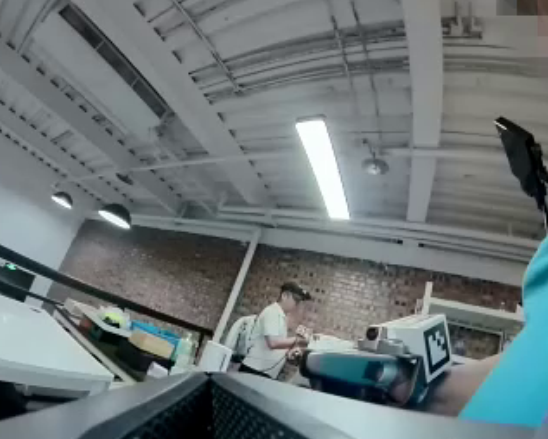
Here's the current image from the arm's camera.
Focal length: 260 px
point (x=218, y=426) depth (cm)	8.6
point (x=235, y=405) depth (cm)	8.3
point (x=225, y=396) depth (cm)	8.7
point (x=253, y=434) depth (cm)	7.3
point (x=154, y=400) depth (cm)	6.9
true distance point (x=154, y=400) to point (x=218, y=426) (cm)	3.5
